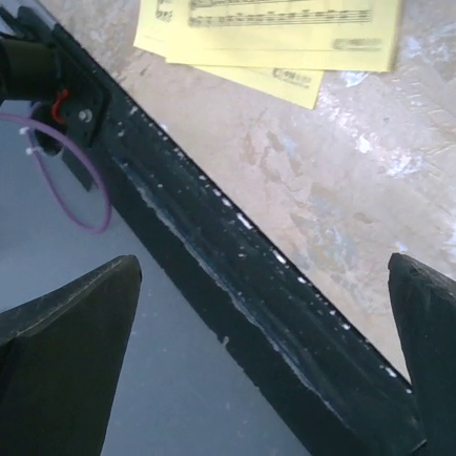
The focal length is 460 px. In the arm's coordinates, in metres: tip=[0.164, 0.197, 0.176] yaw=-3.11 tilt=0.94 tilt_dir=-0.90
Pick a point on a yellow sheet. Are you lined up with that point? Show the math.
Yellow sheet: pixel (297, 9)
Going straight down, the gripper lands at: (437, 230)
Offset right in the image: about -0.096 m
Offset up in the image: about 0.147 m
Image right, in the arm's axes = (cos(yaw), sin(yaw)) = (cos(-3.11), sin(-3.11)) = (-1.000, -0.032)
Image up, in the arm's axes = (-sin(yaw), cos(yaw)) = (0.032, -1.000)
Move = offset right * image right + offset up * image up = -0.096 * (-1.000, -0.032) + 0.147 * (0.032, -1.000) = (0.101, -0.144) m
New position = tip + move = (0.164, 0.197) + (0.101, -0.144) = (0.265, 0.053) m
Distance to move = sqrt(0.101^2 + (-0.144)^2) = 0.176 m
Lined up (within 0.02 m)? 0.176 >= 0.02, so no
